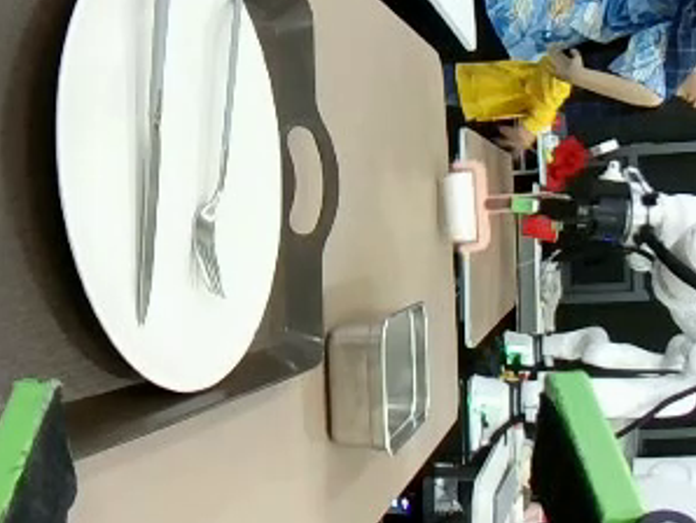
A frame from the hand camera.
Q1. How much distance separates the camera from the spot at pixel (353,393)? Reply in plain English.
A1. The estimated depth of the spot at pixel (353,393) from the camera is 0.731 m.

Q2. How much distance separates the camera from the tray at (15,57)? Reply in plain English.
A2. The estimated depth of the tray at (15,57) from the camera is 0.346 m.

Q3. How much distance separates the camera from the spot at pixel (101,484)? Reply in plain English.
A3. The estimated depth of the spot at pixel (101,484) from the camera is 0.410 m.

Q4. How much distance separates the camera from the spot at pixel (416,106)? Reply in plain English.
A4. The estimated depth of the spot at pixel (416,106) from the camera is 1.141 m.

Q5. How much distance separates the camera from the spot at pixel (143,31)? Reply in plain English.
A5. The estimated depth of the spot at pixel (143,31) from the camera is 0.419 m.

